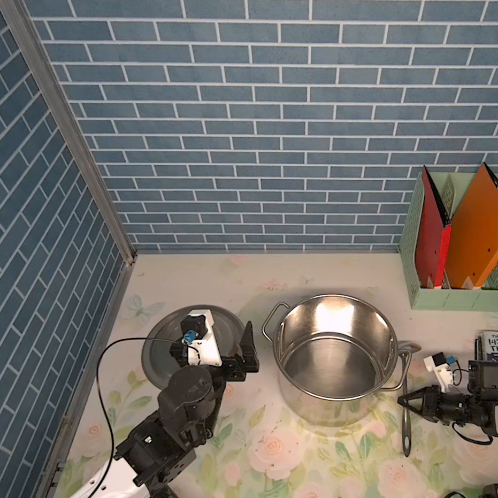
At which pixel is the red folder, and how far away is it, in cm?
(435, 218), 88.8 cm
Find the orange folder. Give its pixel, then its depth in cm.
(476, 228), 103.9 cm
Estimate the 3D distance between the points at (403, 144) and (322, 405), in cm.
66.1
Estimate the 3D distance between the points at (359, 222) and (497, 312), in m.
0.46
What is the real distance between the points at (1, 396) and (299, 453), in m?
0.59
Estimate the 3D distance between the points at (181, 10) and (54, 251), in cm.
57.4
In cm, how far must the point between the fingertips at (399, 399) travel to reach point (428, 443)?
10.8
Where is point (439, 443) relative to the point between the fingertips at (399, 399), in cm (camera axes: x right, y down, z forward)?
8.1, 8.7, -2.8
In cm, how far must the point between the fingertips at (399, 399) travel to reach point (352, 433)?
13.0
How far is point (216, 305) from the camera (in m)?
1.09
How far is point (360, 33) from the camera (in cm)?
79.8
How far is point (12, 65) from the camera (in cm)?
76.8
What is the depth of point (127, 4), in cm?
75.9
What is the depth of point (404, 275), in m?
1.17
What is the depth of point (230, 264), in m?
1.21
